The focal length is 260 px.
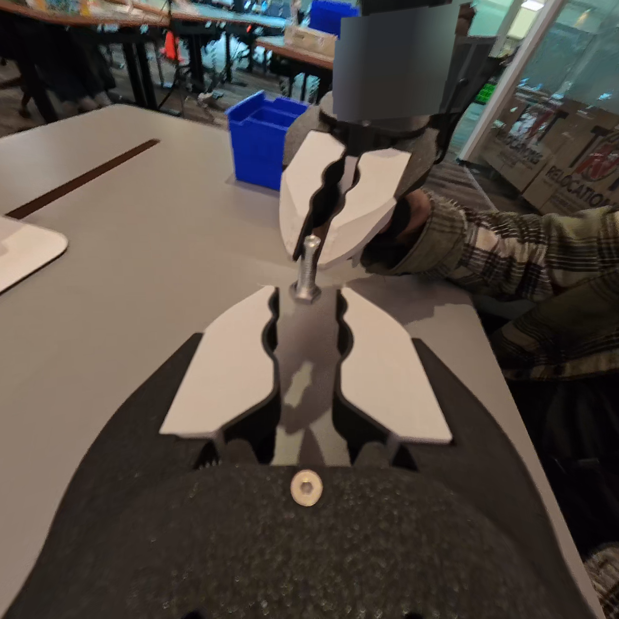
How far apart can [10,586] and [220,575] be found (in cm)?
19.6

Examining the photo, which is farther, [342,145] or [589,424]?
[589,424]

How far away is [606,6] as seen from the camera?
7.462ft

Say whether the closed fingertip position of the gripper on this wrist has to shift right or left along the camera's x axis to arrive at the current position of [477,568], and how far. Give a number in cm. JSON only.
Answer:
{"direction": "right", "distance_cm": 2.7}

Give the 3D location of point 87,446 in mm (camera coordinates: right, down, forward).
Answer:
(-151, 93, 177)

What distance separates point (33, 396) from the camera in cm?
19.0

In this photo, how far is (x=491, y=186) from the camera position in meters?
3.219

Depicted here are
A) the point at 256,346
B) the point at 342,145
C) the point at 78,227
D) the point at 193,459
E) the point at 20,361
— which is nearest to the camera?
the point at 193,459

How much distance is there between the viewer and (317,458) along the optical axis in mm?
200

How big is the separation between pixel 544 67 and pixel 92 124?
13.961 feet

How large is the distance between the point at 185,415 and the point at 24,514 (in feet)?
0.600

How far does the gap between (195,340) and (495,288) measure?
40.1 centimetres

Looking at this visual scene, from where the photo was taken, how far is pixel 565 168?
7.618 feet

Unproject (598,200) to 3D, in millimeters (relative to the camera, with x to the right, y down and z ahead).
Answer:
(2240, -847, 2015)

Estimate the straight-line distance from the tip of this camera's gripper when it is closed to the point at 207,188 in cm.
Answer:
38.9

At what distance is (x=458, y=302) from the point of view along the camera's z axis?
364 mm

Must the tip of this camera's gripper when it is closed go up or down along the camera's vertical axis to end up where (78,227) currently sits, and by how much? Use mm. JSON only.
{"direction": "up", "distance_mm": 90}

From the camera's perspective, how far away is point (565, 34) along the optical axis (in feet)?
8.409

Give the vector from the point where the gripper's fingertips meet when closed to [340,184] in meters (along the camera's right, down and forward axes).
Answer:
(0.023, -0.079, 0.040)

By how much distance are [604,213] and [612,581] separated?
0.350 metres

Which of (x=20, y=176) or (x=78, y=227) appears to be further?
(x=20, y=176)

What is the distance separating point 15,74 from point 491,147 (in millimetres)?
5363

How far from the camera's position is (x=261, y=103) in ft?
1.740

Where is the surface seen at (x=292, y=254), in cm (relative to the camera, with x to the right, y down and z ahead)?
(-0.8, -2.8, 13.0)

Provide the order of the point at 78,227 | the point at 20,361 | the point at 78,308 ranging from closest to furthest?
the point at 20,361 < the point at 78,308 < the point at 78,227

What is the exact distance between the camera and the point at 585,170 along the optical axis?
2.156m

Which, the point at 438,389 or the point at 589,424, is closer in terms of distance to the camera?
the point at 438,389
